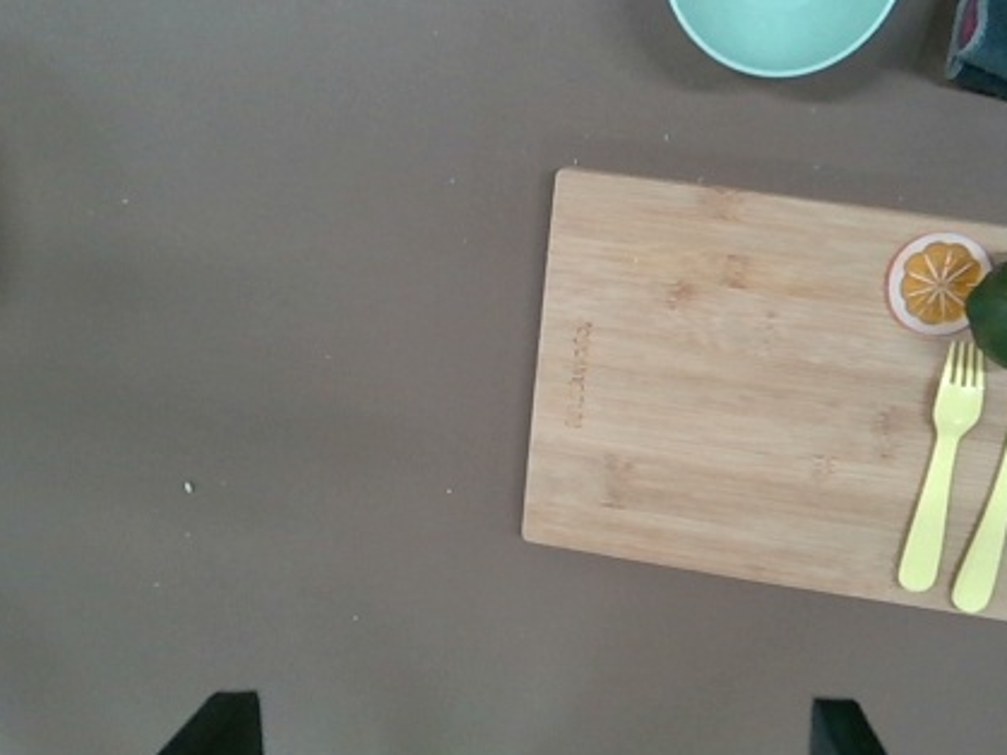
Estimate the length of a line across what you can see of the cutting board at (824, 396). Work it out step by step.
Physical span ≈ 23.7 cm
Edges: (798, 586), (852, 205)
Span in pixels = sqrt((852 - 798)^2 + (586 - 205)^2) = 385 px
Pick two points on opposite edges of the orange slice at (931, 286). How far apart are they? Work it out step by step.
Physical span ≈ 5.6 cm
Edges: (914, 330), (953, 234)
Span in pixels = sqrt((953 - 914)^2 + (330 - 234)^2) = 104 px
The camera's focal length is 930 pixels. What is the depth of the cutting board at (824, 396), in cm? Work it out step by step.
Distance = focal length * physical span / span in pixels = 930 * 23.7 / 385 = 57.2 cm
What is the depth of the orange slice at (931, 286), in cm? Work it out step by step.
Distance = focal length * physical span / span in pixels = 930 * 5.6 / 104 = 50.1 cm
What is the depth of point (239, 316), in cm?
60.4
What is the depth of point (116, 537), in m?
0.667
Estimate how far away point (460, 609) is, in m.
0.643
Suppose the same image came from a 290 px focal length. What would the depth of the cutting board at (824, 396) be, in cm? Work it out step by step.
Distance = focal length * physical span / span in pixels = 290 * 23.7 / 385 = 17.9 cm
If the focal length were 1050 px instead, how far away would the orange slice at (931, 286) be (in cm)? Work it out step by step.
Distance = focal length * physical span / span in pixels = 1050 * 5.6 / 104 = 56.5 cm
